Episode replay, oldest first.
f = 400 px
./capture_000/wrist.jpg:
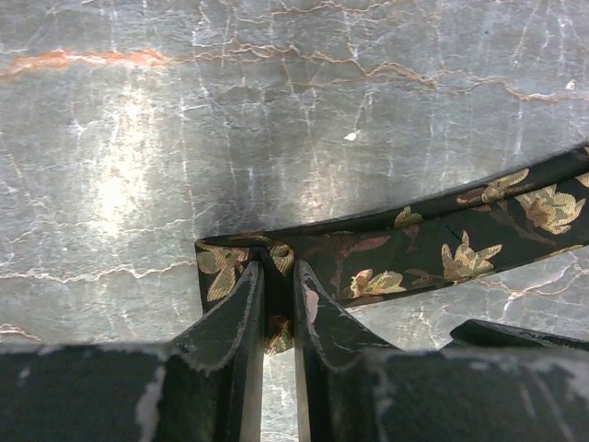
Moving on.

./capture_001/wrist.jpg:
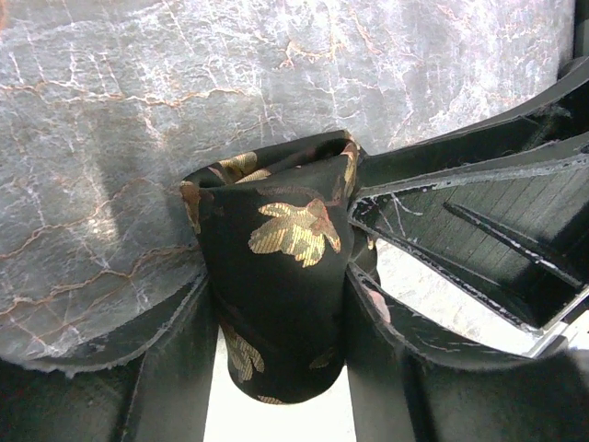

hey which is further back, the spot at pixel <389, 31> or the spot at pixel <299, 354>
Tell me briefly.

the spot at pixel <389, 31>

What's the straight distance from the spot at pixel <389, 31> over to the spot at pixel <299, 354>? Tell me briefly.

About 7.6 inches.

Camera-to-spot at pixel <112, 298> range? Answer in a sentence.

The depth is 5.2 inches.

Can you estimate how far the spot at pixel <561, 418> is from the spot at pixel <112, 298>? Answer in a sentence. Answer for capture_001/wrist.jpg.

It's about 5.1 inches.

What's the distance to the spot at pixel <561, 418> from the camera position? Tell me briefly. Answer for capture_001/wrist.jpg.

Estimated at 1.3 inches.

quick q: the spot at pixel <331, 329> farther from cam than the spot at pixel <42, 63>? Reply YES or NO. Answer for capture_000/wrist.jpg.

NO.

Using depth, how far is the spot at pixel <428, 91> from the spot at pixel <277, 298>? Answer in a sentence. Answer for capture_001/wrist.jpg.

It comes to 8.2 inches.

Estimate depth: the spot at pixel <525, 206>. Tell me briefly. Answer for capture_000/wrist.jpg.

Looks like 7.2 inches.

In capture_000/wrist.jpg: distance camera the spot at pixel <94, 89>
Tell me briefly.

About 5.7 inches.

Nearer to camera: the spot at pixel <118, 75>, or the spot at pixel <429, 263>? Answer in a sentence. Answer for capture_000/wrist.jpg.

The closer one is the spot at pixel <118, 75>.

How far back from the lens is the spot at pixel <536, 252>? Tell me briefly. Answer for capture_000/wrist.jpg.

Roughly 7.4 inches.

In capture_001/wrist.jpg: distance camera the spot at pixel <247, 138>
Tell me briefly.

6.6 inches, roughly.

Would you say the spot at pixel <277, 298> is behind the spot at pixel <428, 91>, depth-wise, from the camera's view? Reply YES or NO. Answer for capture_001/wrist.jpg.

NO.

